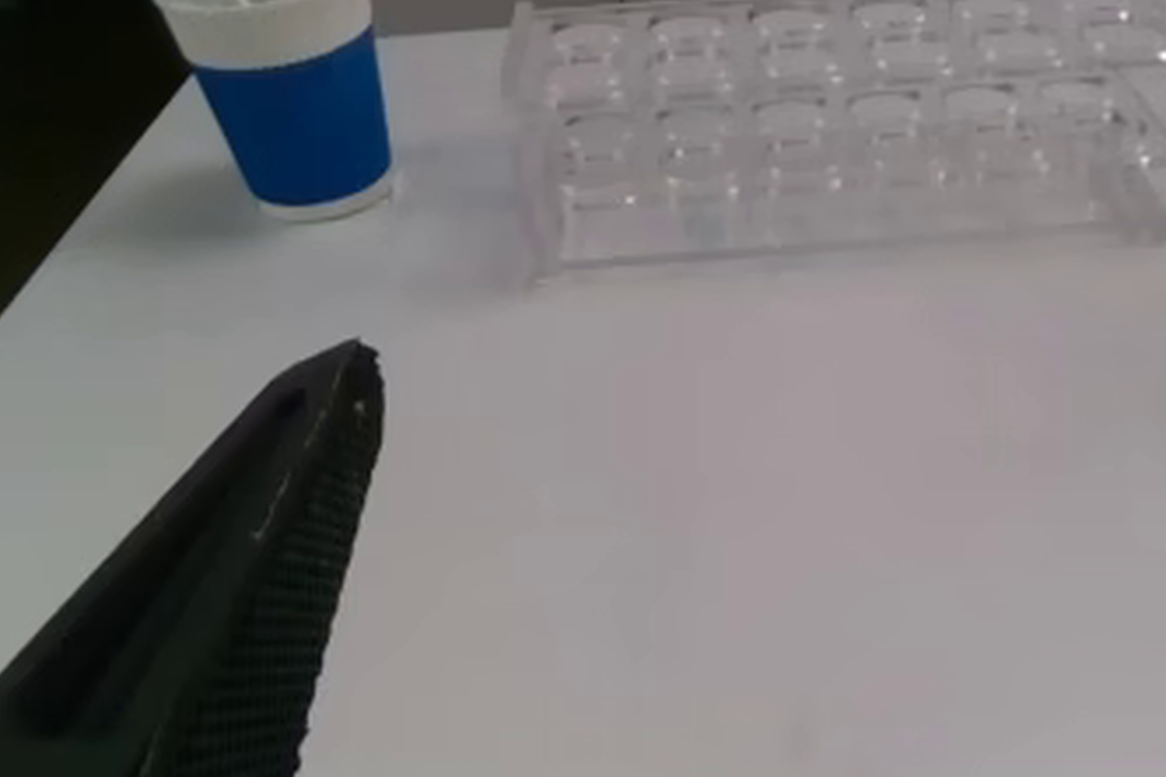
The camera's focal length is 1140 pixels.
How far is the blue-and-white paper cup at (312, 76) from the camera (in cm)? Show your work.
Real size ≈ 6.2 cm
Edges: (206, 90), (376, 69)
Size in pixels = √((376 − 206)² + (90 − 69)²) = 171 px
Distance = focal length × real size ÷ size in pixels = 1140 × 6.2 ÷ 171 = 41.3 cm
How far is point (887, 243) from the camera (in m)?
0.42
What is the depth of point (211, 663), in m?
0.08
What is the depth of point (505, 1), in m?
1.30
